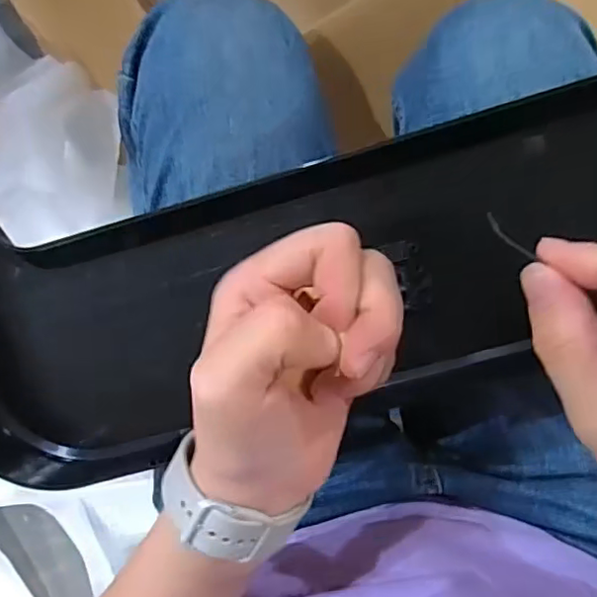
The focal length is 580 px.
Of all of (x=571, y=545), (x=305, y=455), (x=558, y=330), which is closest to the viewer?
(x=558, y=330)

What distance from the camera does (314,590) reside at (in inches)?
11.40

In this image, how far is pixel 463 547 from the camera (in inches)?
11.46

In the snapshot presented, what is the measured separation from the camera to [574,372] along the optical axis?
0.588 ft

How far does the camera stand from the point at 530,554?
0.306 m

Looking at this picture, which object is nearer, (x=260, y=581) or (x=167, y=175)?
(x=260, y=581)

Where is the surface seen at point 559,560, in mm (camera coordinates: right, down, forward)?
(151, 151, 309)

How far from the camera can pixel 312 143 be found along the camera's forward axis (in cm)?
36.8

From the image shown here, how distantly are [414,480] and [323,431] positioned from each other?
122 millimetres

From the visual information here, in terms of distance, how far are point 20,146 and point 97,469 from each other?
0.416m

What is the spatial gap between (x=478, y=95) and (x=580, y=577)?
278mm

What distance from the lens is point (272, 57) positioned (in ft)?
1.180

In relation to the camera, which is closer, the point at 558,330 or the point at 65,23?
the point at 558,330

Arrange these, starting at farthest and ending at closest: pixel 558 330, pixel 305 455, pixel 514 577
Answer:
pixel 514 577 > pixel 305 455 > pixel 558 330

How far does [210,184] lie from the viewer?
350mm

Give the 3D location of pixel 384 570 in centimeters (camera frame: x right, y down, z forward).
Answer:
(4.6, 14.2, 28.7)

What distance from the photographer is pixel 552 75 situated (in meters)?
0.324

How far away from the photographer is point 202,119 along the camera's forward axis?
35.4 centimetres

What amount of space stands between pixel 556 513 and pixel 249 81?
0.314 meters

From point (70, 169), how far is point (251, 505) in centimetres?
54.2

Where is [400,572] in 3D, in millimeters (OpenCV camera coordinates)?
(53, 141, 281)

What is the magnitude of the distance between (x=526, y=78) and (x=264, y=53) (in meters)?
0.151

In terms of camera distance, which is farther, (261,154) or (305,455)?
(261,154)
